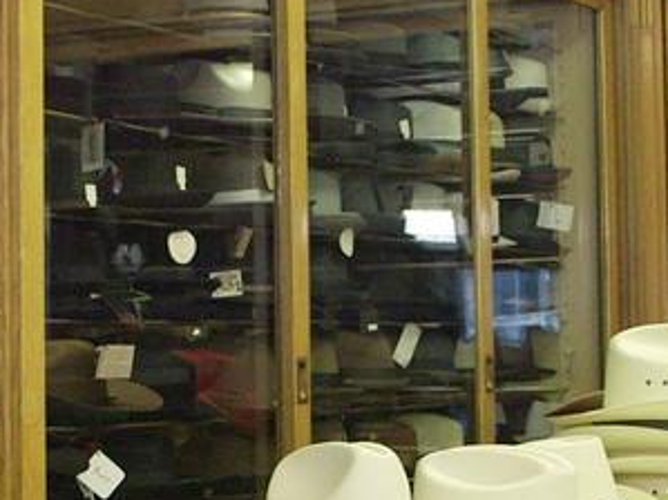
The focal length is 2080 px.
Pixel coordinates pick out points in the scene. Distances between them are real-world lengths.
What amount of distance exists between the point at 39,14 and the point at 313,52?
1.28m

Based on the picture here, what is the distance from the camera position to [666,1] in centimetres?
659

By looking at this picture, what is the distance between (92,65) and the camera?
392cm

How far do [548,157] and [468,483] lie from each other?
3180 mm

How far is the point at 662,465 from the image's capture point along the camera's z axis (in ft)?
12.6

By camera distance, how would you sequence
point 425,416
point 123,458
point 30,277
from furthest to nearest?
1. point 425,416
2. point 123,458
3. point 30,277

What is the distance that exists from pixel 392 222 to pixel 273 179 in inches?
29.6

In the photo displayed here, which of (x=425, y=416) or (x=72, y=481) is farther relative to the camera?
(x=425, y=416)

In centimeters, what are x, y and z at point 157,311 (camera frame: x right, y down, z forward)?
(-35, 12, 410)

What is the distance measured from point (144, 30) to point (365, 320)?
3.56 ft

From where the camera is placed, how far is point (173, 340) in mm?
4149

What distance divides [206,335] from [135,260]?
0.31m

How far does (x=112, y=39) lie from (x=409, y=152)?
1.38m

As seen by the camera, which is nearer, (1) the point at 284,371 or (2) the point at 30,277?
(2) the point at 30,277

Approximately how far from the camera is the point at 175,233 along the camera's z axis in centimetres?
419

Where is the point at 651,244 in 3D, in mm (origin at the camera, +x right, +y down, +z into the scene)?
(962, -16, 6550)

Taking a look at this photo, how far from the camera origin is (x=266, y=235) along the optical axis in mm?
4439

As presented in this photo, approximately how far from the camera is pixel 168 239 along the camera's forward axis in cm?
416

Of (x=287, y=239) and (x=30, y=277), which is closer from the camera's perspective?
(x=30, y=277)

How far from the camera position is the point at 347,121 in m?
4.87

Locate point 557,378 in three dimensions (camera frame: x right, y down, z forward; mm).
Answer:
(631, 368, 6067)

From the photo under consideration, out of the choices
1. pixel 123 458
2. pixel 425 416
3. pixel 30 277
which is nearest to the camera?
pixel 30 277

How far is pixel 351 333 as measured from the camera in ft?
15.9
